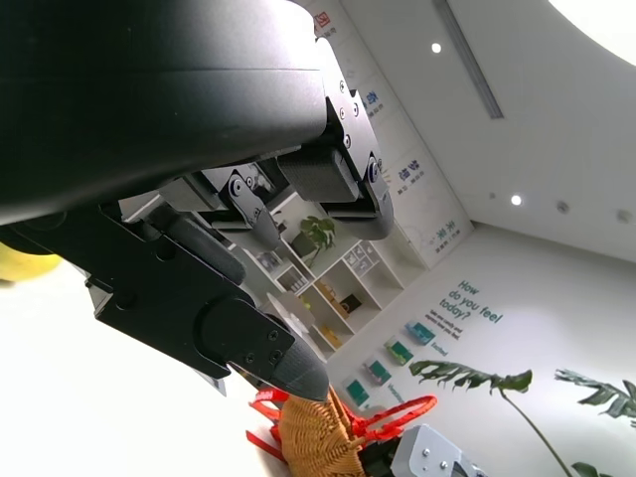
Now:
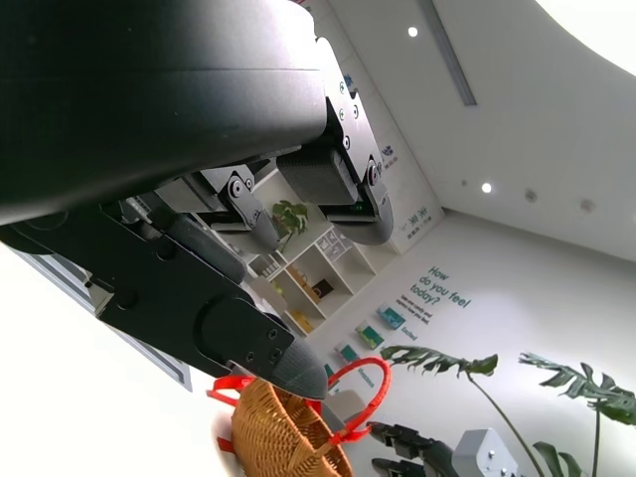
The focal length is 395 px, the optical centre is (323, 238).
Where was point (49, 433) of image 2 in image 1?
[105, 424]
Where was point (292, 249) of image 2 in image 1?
[320, 265]
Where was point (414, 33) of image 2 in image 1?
[438, 49]
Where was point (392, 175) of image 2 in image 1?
[418, 188]
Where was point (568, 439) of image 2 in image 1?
[611, 460]
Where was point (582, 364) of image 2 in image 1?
[625, 381]
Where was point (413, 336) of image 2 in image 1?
[444, 352]
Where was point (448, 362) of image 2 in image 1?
[480, 377]
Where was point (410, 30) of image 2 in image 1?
[434, 46]
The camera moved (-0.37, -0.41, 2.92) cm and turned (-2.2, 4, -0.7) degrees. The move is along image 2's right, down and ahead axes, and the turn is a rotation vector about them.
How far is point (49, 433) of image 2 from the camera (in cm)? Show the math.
Same point in image 1: (105, 424)
Lens distortion: small
Corrected for the turn = (105, 424) rotated by (2.2, -4, 0.7) degrees = (70, 410)
Shift in y = 410 - 433 = -23 px
Pixels from centre = 410 - 238 = 172 px
Depth = (focal length * move down - pixels from centre * move ahead) / shift = (395 * (-0.41) - 172 * 2.92) / (-23) = (-161.95 - 502.24) / (-23) = -664.19 / (-23) = 28.9 cm
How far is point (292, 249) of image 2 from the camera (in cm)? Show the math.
Same point in image 1: (320, 265)
Lens distortion: small
Corrected for the turn = (320, 265) rotated by (2.2, -4, 0.7) degrees = (292, 250)
Shift in y = 250 - 249 = 1 px, too small to triangulate
Depth by eye ≈ 421.9 cm
